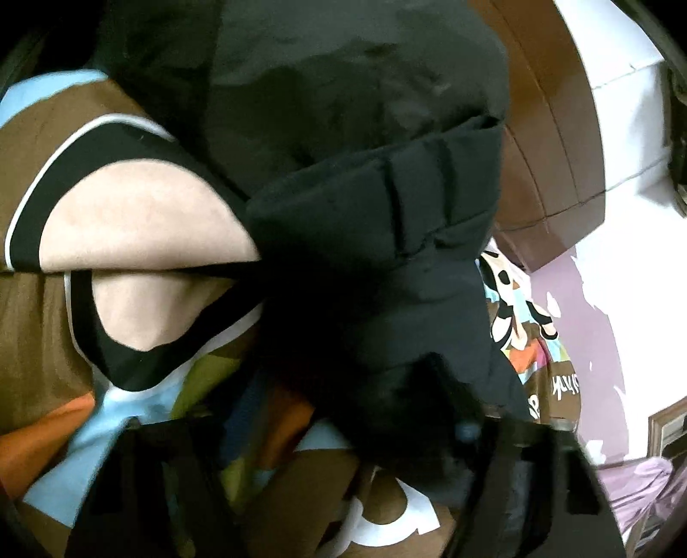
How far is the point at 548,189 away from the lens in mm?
541

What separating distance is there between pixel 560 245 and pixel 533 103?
0.740 metres

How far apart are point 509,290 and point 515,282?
4.6 centimetres

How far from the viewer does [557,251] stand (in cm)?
85.6

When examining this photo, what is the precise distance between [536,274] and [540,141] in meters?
0.819

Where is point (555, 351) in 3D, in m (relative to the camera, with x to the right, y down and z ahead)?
(0.628, 0.188, 0.577)

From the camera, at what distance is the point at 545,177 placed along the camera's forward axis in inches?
19.73

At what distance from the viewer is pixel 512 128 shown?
0.391 m

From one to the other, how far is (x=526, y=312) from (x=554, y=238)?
1.779 feet

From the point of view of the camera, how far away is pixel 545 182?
521 millimetres

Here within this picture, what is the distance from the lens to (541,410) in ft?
1.318

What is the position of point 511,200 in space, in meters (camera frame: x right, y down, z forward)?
(0.467, -0.246, 0.595)

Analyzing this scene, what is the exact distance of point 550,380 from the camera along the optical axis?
500 mm

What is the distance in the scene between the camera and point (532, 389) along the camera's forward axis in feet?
1.358

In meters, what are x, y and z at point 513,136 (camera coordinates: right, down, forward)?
(0.365, -0.329, 0.408)

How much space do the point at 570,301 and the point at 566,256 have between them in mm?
211

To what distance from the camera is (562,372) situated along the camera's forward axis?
0.550 meters
